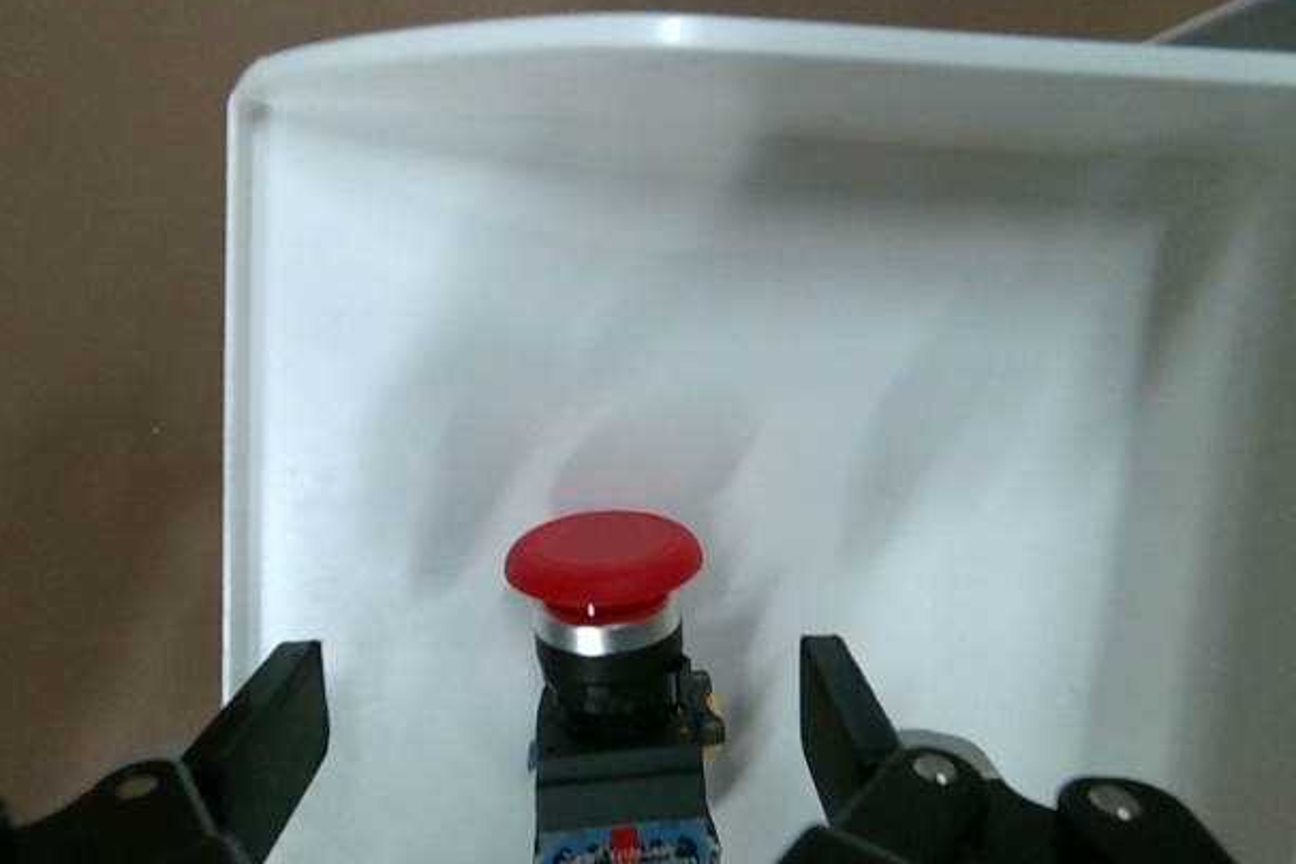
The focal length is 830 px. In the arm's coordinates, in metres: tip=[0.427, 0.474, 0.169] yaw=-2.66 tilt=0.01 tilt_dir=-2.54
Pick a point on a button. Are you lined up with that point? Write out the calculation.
Button: at (606, 569)
Going straight down, the gripper lands at: (562, 649)
Error right in the picture ~ 0.009 m
Error up in the picture ~ 0.017 m
Picture right, in the arm's axes = (cos(yaw), sin(yaw)) = (cos(-2.66), sin(-2.66)) = (-0.886, -0.463)
Picture up, in the arm's axes = (-sin(yaw), cos(yaw)) = (0.463, -0.886)
Move = error right * picture right + error up * picture up = 0.009 * (-0.886, -0.463) + 0.017 * (0.463, -0.886) = (0.000, -0.019) m
Goal = tip + move = (0.427, 0.474) + (0.000, -0.019) = (0.427, 0.455) m
Distance to move = sqrt(0.000**2 + (-0.019)**2) = 0.019 m
Lined up (within 0.02 m)? 0.019 < 0.02, so yes
